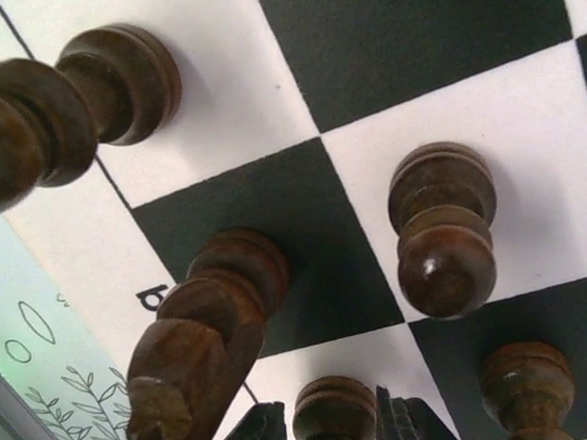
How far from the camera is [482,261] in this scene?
58 millimetres

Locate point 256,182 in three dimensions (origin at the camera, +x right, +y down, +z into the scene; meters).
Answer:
(-0.006, -0.006, 0.088)

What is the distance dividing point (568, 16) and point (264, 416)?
0.071m

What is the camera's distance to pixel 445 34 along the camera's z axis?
2.81 inches

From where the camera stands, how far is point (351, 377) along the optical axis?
0.103 m

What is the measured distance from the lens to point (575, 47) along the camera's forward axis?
69 millimetres

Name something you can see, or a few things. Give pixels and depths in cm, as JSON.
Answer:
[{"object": "dark knight", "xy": [198, 341], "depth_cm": 6.8}]

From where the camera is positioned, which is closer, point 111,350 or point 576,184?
point 576,184

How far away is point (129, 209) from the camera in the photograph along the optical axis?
9.5cm

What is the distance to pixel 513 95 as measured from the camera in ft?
0.240

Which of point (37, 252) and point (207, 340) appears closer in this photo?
point (207, 340)

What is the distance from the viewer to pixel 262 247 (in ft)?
0.295

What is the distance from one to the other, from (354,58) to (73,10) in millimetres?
41

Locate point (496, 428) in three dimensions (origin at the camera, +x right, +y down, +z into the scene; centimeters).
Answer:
(4.0, 4.1, 10.1)

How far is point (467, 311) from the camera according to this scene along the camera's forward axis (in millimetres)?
61

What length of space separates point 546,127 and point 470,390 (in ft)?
0.169
